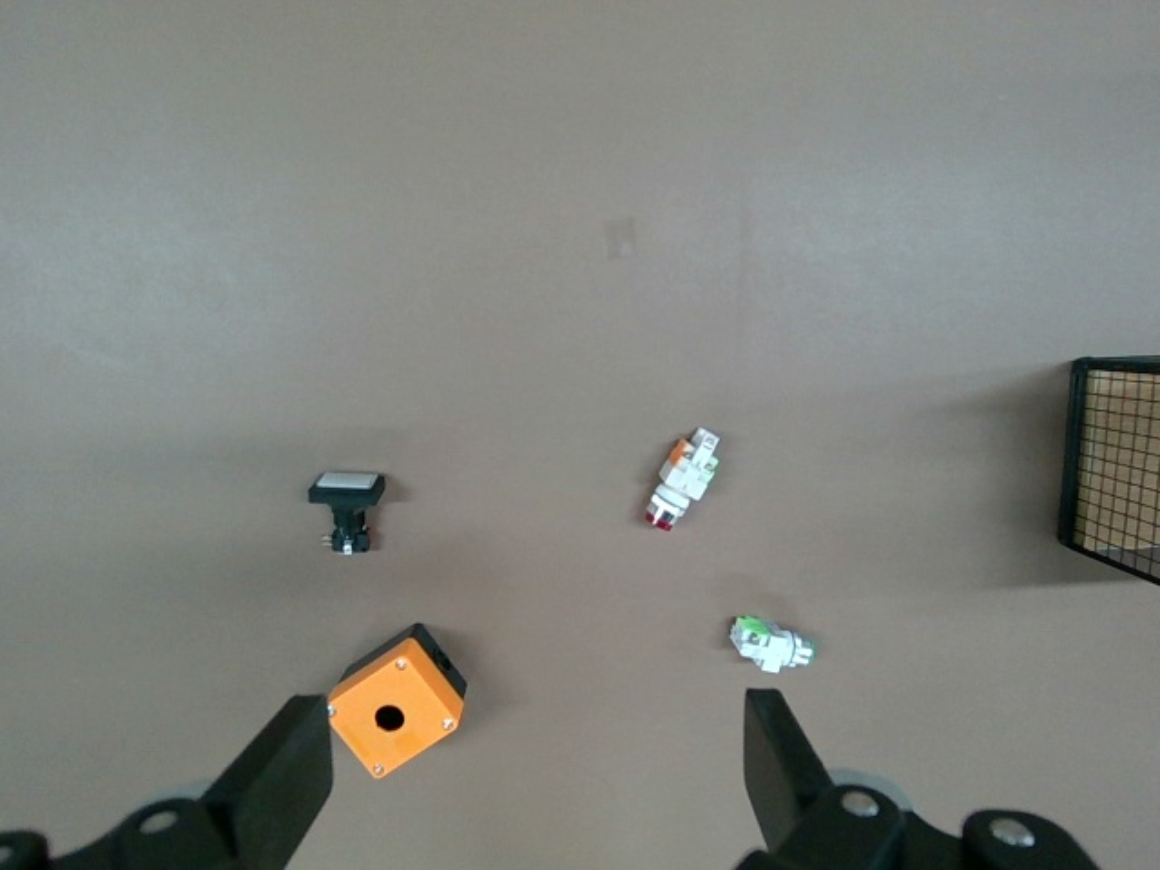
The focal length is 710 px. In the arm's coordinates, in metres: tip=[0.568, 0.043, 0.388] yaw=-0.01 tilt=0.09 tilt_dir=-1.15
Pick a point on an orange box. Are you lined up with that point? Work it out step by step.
Orange box: at (396, 702)
Spot straight below the gripper: (554, 438)
Offset right in the picture ≈ -0.122 m
Offset up in the picture ≈ -0.183 m
Picture right, in the arm's axes = (cos(yaw), sin(yaw)) = (cos(-0.01), sin(-0.01)) = (1.000, -0.010)
Picture up, in the arm's axes = (-sin(yaw), cos(yaw)) = (0.010, 1.000)
Move = offset right * picture right + offset up * picture up = -0.122 * (1.000, -0.010) + (-0.183) * (0.010, 1.000) = (-0.124, -0.182) m
Target = tip + move = (0.568, 0.043) + (-0.124, -0.182) = (0.444, -0.139) m
Distance to move = sqrt((-0.124)^2 + (-0.182)^2) = 0.220 m
Lined up (within 0.02 m)? 0.220 >= 0.02, so no
